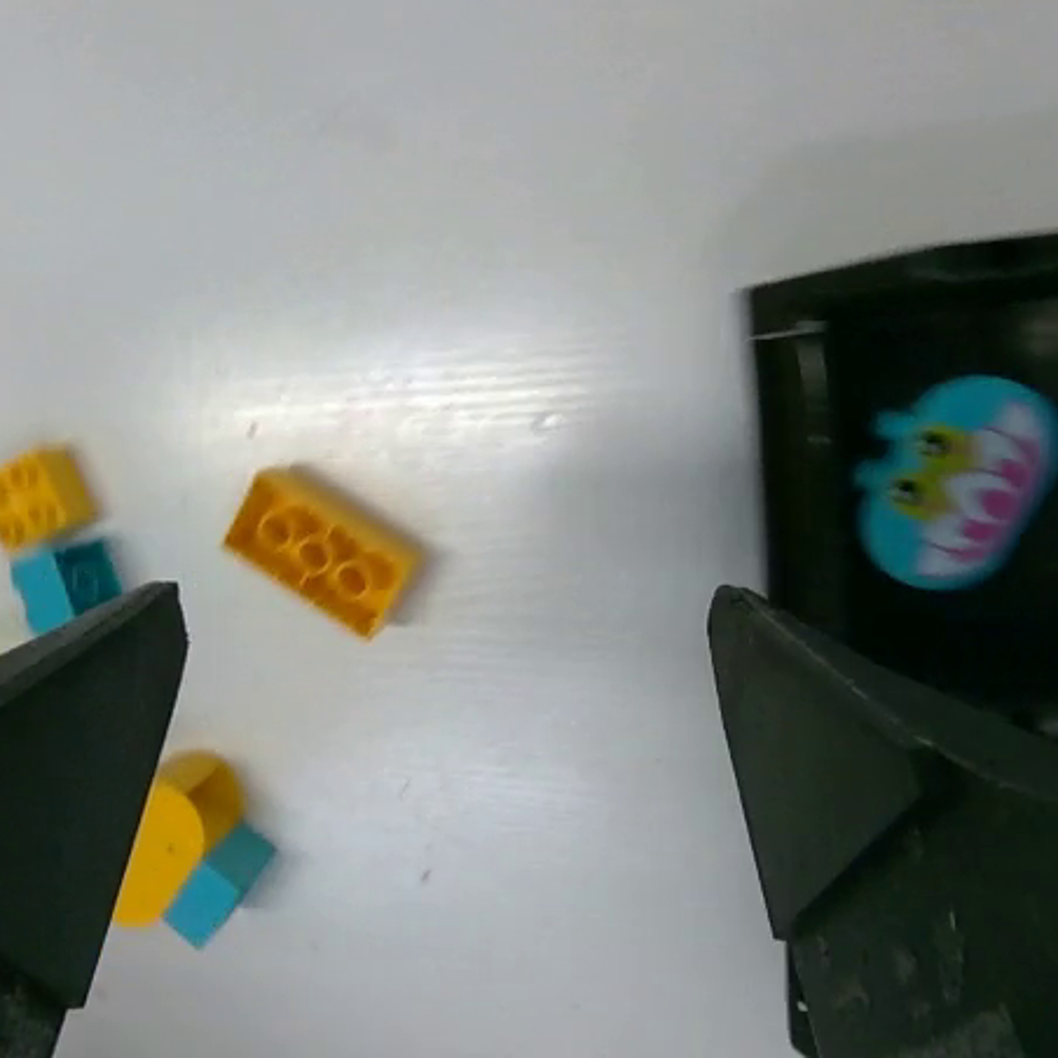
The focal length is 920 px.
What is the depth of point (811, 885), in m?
0.104
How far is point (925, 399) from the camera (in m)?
0.258
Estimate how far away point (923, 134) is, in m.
0.279
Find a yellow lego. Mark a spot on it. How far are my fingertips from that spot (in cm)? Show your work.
Where the fingertips would meet: pixel (443, 607), depth ≈ 14.9 cm
Yellow lego: pixel (300, 532), depth ≈ 31.7 cm
Ahead = object depth - fingertip depth = 31.7 - 14.9 = 16.8 cm
Right of the fingertips ≈ -5.6 cm
Down from the fingertips ≈ -0.4 cm
Straight-line distance = √(ahead² + right² + down²) = √(16.8² + (-5.6)² + (-0.4)²) = 17.7 cm
